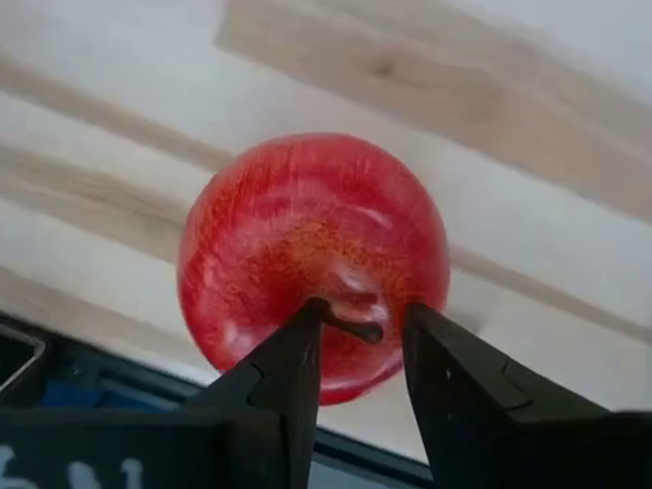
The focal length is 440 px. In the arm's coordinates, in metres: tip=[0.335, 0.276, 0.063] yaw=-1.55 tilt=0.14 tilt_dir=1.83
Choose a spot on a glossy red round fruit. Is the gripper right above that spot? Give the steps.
Glossy red round fruit: pixel (315, 251)
Where the gripper would land: (364, 321)
Error right in the picture ≈ -0.012 m
Error up in the picture ≈ 0.018 m
Picture right, in the arm's axes = (cos(yaw), sin(yaw)) = (cos(-1.55), sin(-1.55)) = (0.021, -1.000)
Picture up, in the arm's axes = (-sin(yaw), cos(yaw)) = (1.000, 0.021)
Move = error right × picture right + error up × picture up = -0.012 × (0.021, -1.000) + 0.018 × (1.000, 0.021) = (0.018, 0.012) m
New position = tip + move = (0.335, 0.276) + (0.018, 0.012) = (0.353, 0.288) m
Distance to move = √(0.018² + 0.012²) = 0.022 m
Lined up (within 0.02 m)? 0.022 ≥ 0.02, so no
